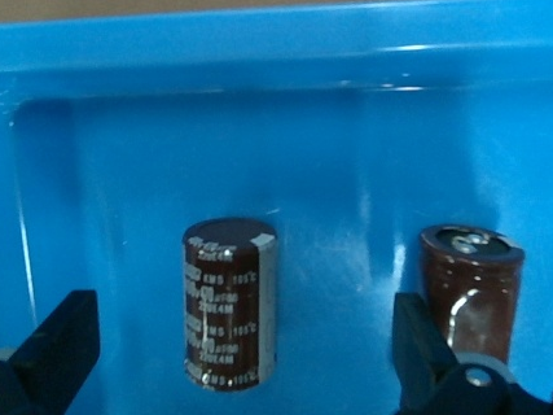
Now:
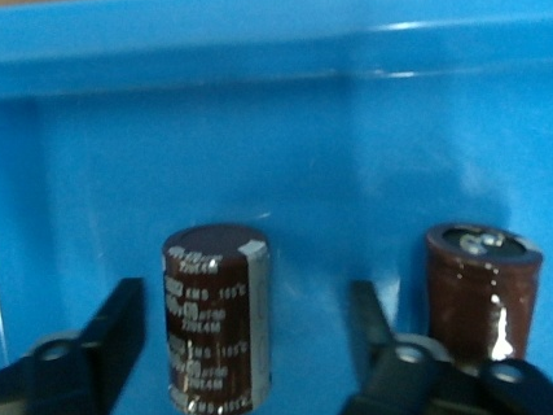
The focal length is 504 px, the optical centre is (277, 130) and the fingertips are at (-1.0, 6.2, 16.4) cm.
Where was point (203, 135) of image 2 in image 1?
[223, 137]
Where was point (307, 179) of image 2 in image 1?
[316, 180]
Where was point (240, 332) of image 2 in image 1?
[250, 314]
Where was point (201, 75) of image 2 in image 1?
[221, 84]
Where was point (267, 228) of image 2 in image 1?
[277, 223]
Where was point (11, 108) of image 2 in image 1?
[47, 107]
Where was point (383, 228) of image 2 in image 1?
[384, 226]
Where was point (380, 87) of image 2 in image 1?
[383, 99]
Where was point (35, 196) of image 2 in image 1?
[68, 188]
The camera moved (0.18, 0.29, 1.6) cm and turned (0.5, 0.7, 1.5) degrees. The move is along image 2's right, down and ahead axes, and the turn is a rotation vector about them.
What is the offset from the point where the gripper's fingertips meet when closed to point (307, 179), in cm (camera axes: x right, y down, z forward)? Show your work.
Match in image 1: (316, 180)
Lens distortion: small
With the camera's turn undone = (316, 180) rotated by (-0.5, -0.7, -1.5) degrees = (311, 183)
Shift in x = 311 - 307 = 4 px, too small to triangulate
Depth ≈ 15.2 cm
Right of the camera = (x - centre x) · depth / focal length = (307 - 277) · 15.2 / 504 = 0.9 cm
Down from the camera = (y - centre y) · depth / focal length = (179 - 130) · 15.2 / 504 = 1.5 cm
From the fingertips = (right, down, depth) - fingertips = (0.9, 1.5, 15.2) - (-1.0, 6.2, 16.4) = (1.9, -4.7, -1.2) cm
Would the fingertips close on that exact spot? no
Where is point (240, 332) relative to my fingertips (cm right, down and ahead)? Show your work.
Match in image 1: (250, 314)
Lens distortion: small
With the camera's turn undone = (250, 314) rotated by (-0.5, -0.7, -1.5) degrees = (249, 320)
Shift in y = 320 - 332 = -12 px
Pixels from centre = 320 - 130 = 190 px
Depth = (focal length · move down - pixels from centre · move ahead) / shift = (504 · 0.29 - 190 · 1.6) / (-12) = (146.16 - 304) / (-12) = -157.84 / (-12) = 13.2 cm
Right of the camera = (x - centre x) · depth / focal length = (240 - 277) · 13.2 / 504 = -1.0 cm
Down from the camera = (y - centre y) · depth / focal length = (332 - 130) · 13.2 / 504 = 5.3 cm
From the fingertips = (right, down, depth) - fingertips = (-1.0, 5.3, 13.2) - (-1.0, 6.2, 16.4) = (0.0, -0.9, -3.2) cm
Would the fingertips close on that exact spot? maybe
